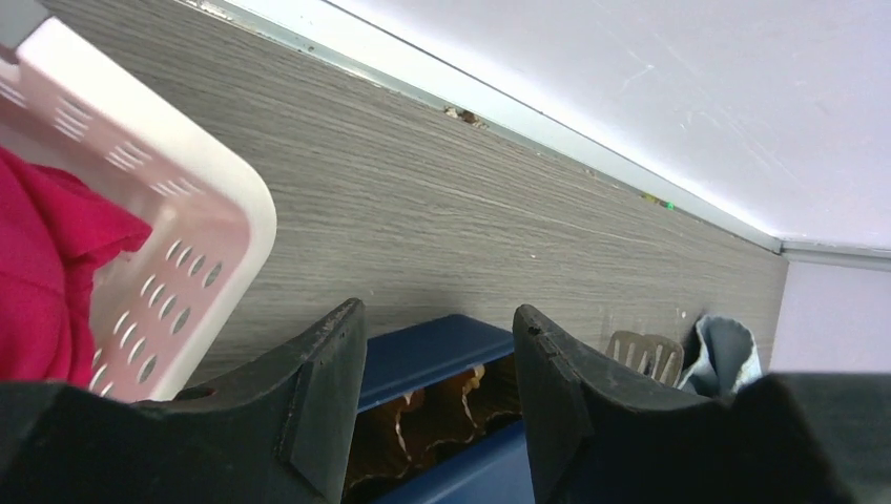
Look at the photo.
Input: Does the extended centerline of the gripper come within 5 centimetres of the pink cloth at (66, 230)?
Output: No.
Input: What is the depth value of the pink cloth? A rough figure will do. Don't use digits.
Output: Thirteen centimetres.
